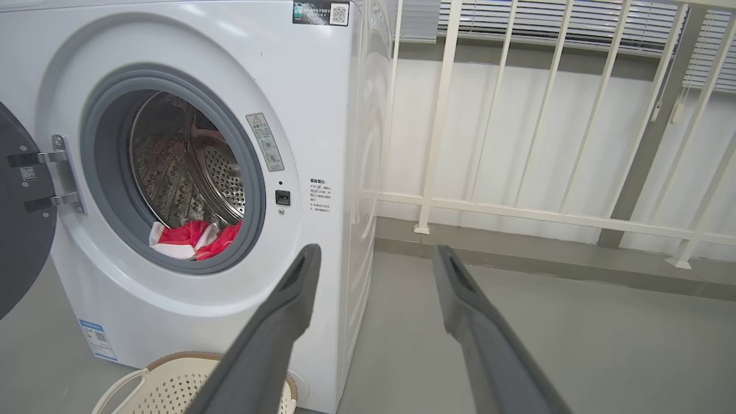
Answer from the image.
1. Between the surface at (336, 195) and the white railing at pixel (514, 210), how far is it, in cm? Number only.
116.8
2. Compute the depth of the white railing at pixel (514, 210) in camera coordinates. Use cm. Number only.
130.4
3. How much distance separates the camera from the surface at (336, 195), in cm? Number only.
39.6
